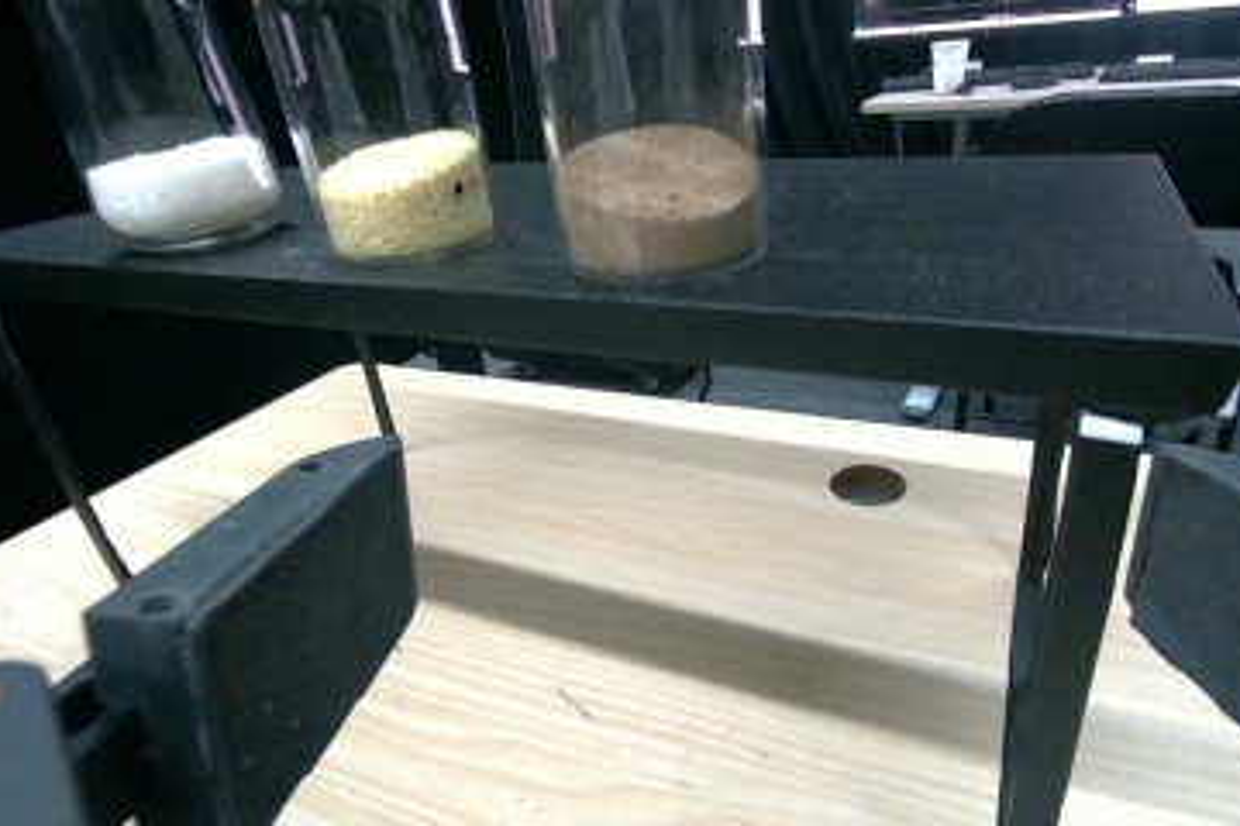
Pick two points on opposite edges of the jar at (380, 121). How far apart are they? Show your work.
Actual size ≈ 5.4 cm
Opposite edges: (294, 139), (473, 103)
Size in pixels = √((473 − 294)² + (139 − 103)²) = 183 px
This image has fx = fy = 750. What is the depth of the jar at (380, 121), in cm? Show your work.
Depth = focal length × actual size / size in pixels = 750 × 5.4 / 183 = 22.1 cm
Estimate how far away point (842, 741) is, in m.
0.32
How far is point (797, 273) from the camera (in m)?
0.20
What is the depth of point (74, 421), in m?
1.14
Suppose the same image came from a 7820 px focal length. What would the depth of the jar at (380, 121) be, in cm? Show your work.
Depth = focal length × actual size / size in pixels = 7820 × 5.4 / 183 = 230.8 cm
